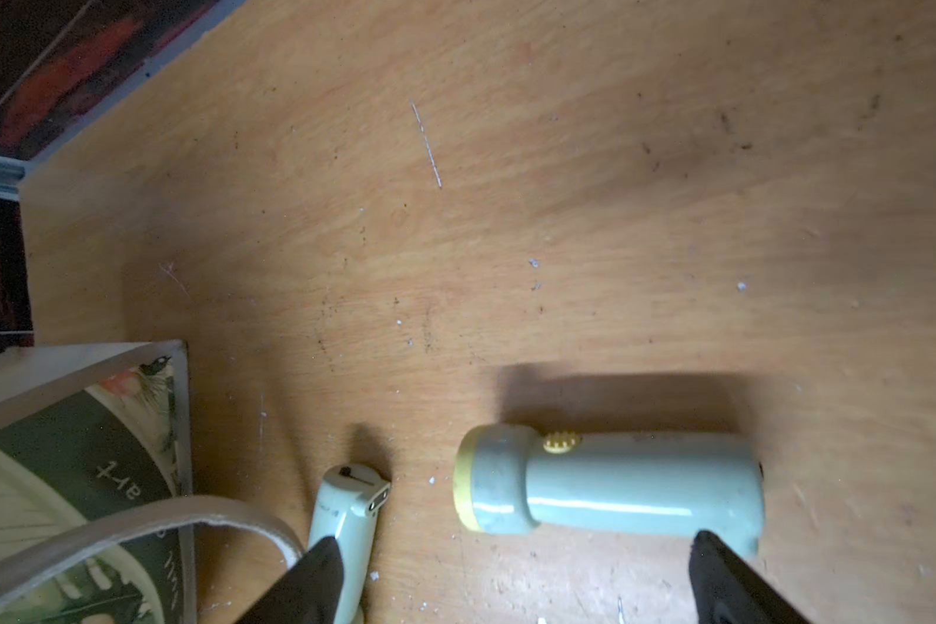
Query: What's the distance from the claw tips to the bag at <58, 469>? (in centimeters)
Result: around 29.5 centimeters
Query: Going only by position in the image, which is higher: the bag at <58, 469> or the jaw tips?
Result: the bag at <58, 469>
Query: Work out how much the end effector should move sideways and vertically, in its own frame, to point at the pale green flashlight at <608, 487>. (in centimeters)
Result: 3.5 centimeters right, then 2.8 centimeters down
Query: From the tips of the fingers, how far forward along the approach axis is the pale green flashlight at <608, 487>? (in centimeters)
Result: around 4.8 centimeters
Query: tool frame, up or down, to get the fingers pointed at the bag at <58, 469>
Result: down
